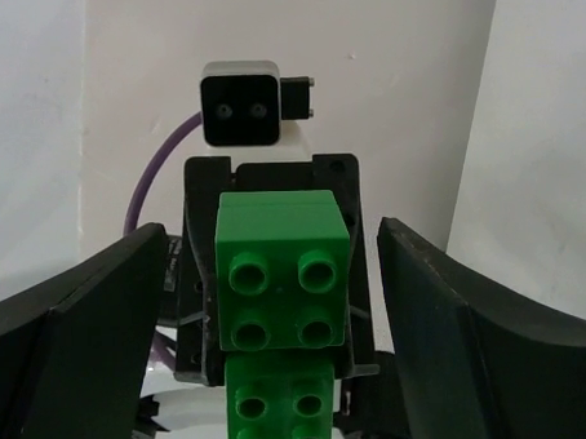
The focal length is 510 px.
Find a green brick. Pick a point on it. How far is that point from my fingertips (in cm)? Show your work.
Where the fingertips would meet: at (272, 229), depth: about 14.9 cm
Green brick: at (283, 244), depth: about 11.9 cm
Ahead = object depth - fingertip depth = 11.9 - 14.9 = -3.0 cm
Right of the fingertips: about 0.4 cm
Down from the fingertips: about 0.0 cm
Total distance = sqrt(ahead^2 + right^2 + down^2) = sqrt((-3.0)^2 + 0.4^2 + 0.0^2) = 3.0 cm
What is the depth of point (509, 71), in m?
0.561
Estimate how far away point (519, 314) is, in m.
0.078
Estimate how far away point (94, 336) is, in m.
0.094
